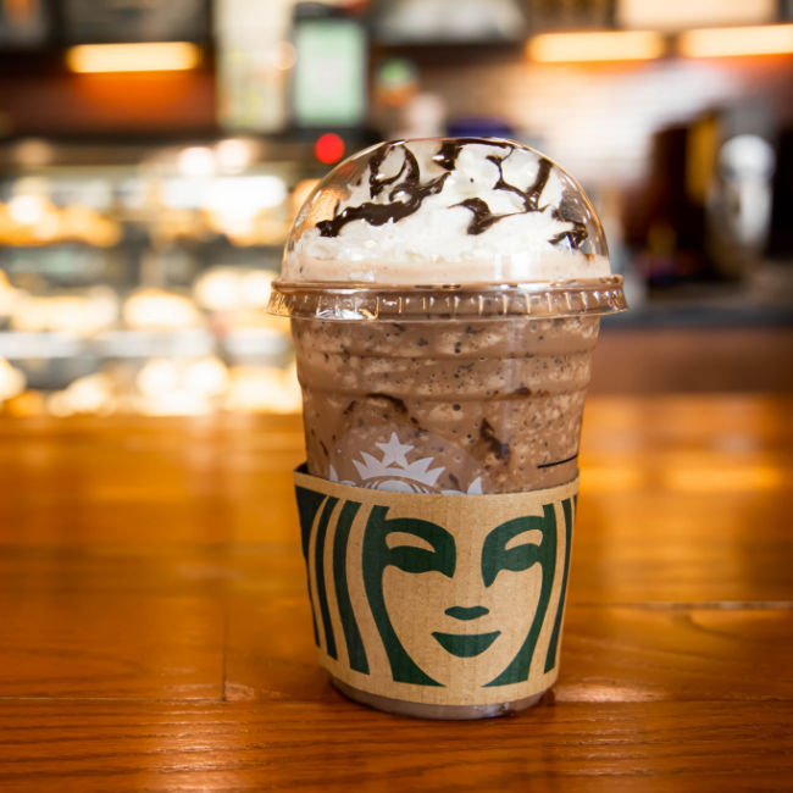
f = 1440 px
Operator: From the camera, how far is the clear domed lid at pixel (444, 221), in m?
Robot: 0.405 metres
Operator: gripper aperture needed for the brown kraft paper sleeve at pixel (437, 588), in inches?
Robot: 2.9 inches
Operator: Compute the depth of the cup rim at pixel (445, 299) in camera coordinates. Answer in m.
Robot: 0.400 metres
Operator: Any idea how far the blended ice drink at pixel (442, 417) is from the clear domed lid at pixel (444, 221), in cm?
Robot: 5.6 centimetres
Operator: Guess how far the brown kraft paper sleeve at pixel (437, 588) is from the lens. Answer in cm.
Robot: 41.6 centimetres
